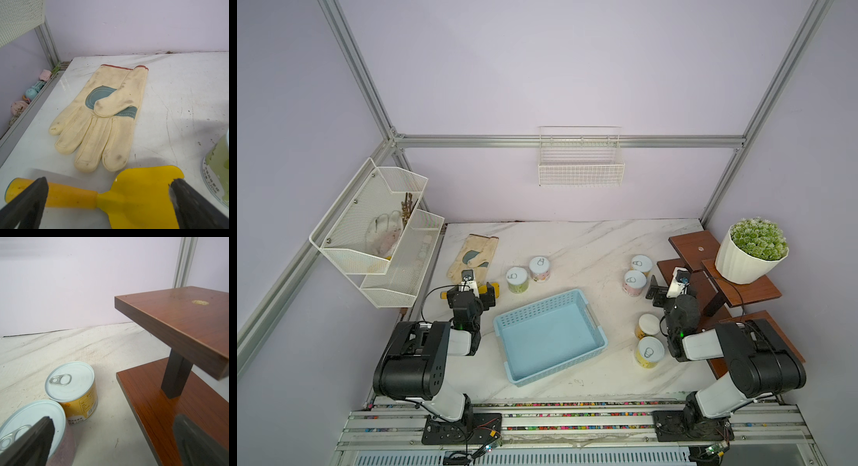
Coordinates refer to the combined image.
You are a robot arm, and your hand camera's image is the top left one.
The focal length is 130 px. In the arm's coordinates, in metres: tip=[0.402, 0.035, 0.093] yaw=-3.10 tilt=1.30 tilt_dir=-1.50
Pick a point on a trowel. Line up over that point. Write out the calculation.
Trowel: pixel (138, 190)
Going straight down, the gripper lands at: (117, 210)
Offset right in the image ≈ 0.026 m
Offset up in the image ≈ 0.018 m
Image right, in the arm's axes = (cos(yaw), sin(yaw)) = (cos(-3.10), sin(-3.10)) = (-0.999, -0.042)
Image up, in the arm's axes = (-sin(yaw), cos(yaw)) = (0.042, -0.999)
Move = offset right × image right + offset up × image up = 0.026 × (-0.999, -0.042) + 0.018 × (0.042, -0.999) = (-0.025, -0.019) m
Goal = tip + move = (0.402, 0.035) + (-0.025, -0.019) = (0.377, 0.016) m
Length of the move = √((-0.025)² + (-0.019)²) = 0.031 m
Already lined up (within 0.02 m)? 0.031 ≥ 0.02, so no
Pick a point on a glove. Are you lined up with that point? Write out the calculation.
Glove: pixel (103, 119)
Going straight down, the gripper lands at: (117, 210)
Offset right in the image ≈ -0.019 m
Offset up in the image ≈ 0.122 m
Image right, in the arm's axes = (cos(yaw), sin(yaw)) = (cos(-3.10), sin(-3.10)) = (-0.999, -0.042)
Image up, in the arm's axes = (-sin(yaw), cos(yaw)) = (0.042, -0.999)
Move = offset right × image right + offset up × image up = -0.019 × (-0.999, -0.042) + 0.122 × (0.042, -0.999) = (0.024, -0.121) m
Goal = tip + move = (0.402, 0.035) + (0.024, -0.121) = (0.426, -0.086) m
Length of the move = √(0.024² + (-0.121)²) = 0.123 m
Lined up (within 0.02 m)? 0.123 ≥ 0.02, so no
